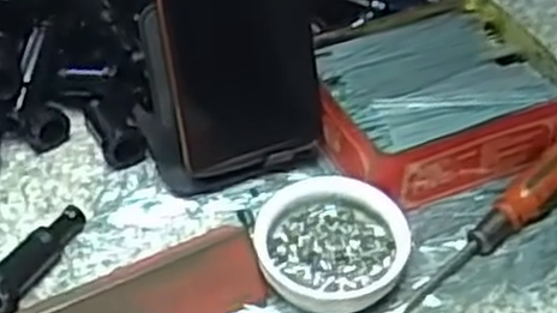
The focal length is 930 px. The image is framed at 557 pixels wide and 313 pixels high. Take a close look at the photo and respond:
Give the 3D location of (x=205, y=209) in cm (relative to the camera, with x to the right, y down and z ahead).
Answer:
(-3.9, 2.8, 49.4)

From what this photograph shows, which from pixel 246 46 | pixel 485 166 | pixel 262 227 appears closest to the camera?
pixel 262 227

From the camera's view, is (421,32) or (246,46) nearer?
(421,32)

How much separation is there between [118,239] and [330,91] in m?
0.14

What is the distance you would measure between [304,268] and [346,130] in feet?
0.26

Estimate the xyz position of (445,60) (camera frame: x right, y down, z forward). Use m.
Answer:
(0.095, -0.055, 0.535)

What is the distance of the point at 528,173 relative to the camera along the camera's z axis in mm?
487

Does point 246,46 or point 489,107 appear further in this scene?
point 246,46

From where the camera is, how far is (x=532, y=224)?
1.608ft

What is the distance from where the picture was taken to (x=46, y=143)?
0.52 m

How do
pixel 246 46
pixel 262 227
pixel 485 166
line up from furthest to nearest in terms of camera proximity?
pixel 246 46
pixel 485 166
pixel 262 227

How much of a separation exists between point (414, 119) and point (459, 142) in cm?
2.7

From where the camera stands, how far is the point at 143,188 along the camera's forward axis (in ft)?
1.66

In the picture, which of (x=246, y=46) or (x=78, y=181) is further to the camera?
(x=246, y=46)

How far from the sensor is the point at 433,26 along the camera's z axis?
54.6cm

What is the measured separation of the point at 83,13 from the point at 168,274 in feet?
0.67

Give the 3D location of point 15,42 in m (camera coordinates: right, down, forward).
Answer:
(-0.155, -0.067, 0.537)

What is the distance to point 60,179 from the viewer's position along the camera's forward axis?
0.51 metres

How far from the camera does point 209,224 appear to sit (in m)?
0.49

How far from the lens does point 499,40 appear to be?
0.55 metres

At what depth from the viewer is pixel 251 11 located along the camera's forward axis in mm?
593

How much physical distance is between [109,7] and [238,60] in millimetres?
96

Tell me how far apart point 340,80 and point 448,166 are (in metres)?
0.08
